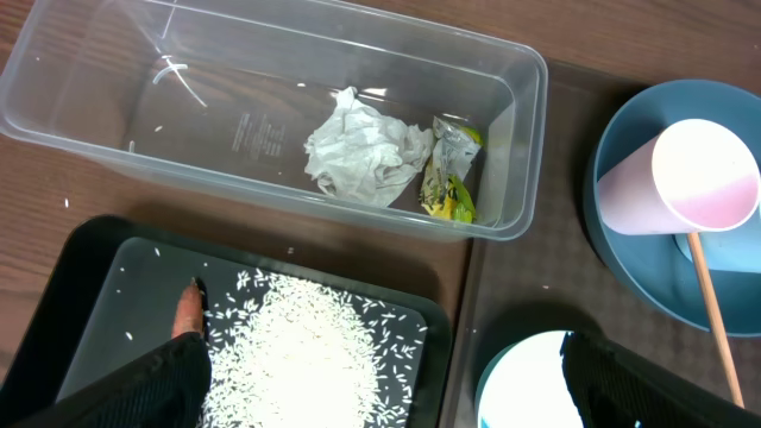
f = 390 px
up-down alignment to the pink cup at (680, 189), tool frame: Down: 0.029 m
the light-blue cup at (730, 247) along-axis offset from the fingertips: 0.166 m
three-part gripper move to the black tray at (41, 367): Left: 0.229 m; down: 0.133 m; forward: 0.113 m
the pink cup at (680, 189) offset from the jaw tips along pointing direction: 0.175 m
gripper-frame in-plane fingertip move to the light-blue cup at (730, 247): Right: 0.250 m; down: 0.070 m
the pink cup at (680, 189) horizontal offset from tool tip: Right: 0.206 m
